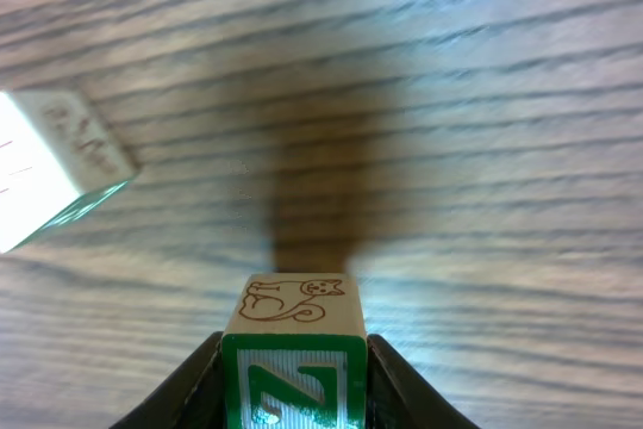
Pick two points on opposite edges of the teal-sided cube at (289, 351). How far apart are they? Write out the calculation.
True span ≈ 3.1 cm
Endpoints: (222, 351), (366, 351)
Apparent span = 366 - 222 = 144 px
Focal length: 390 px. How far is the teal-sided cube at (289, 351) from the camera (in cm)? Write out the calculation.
Depth = focal length * true span / apparent span = 390 * 3.1 / 144 = 8.4 cm
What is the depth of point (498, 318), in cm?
11.9
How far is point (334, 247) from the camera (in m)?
0.120
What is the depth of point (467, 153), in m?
0.107
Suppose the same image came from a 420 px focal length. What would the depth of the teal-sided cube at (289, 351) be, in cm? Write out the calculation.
Depth = focal length * true span / apparent span = 420 * 3.1 / 144 = 9.0 cm
